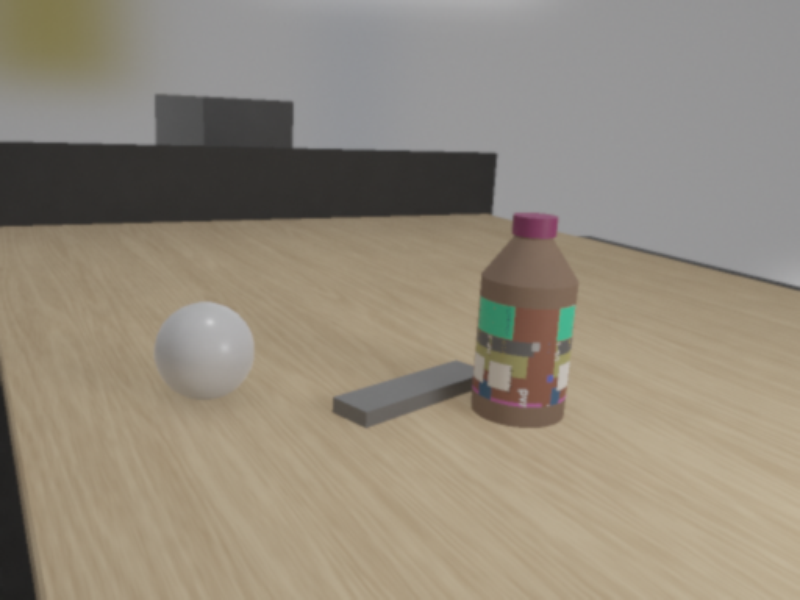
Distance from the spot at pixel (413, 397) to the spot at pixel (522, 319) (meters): 0.094
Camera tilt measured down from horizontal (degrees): 14
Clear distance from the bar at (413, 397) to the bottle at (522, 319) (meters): 0.010
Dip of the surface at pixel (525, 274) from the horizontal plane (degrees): 54
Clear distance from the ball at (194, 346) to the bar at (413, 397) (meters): 0.061
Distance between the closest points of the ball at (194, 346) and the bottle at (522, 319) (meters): 0.152
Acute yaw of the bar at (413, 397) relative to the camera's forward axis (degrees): 44
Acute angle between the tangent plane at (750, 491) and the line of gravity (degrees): 90
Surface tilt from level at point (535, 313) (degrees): 89
